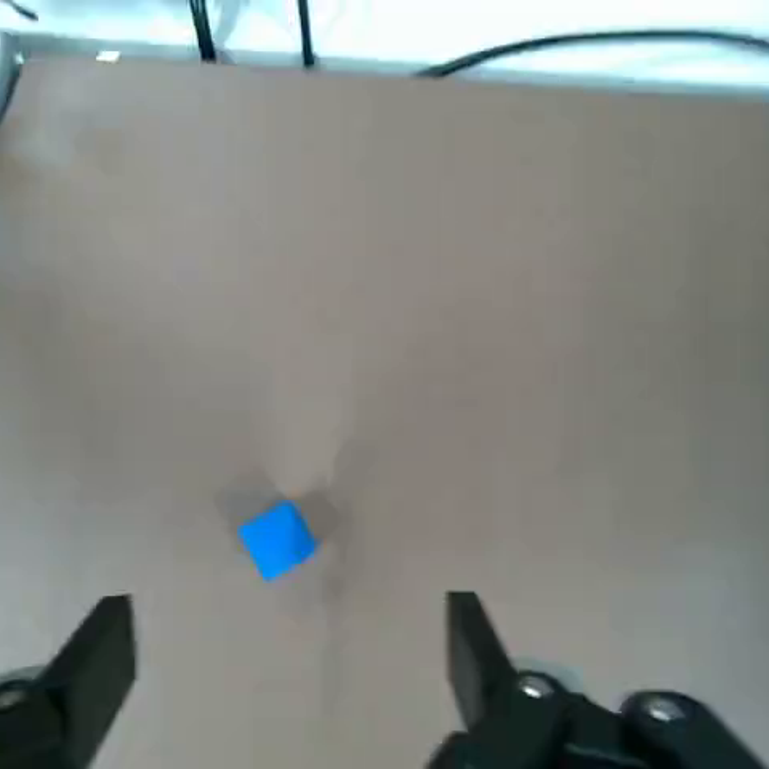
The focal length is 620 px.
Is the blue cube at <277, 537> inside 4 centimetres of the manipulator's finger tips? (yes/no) No
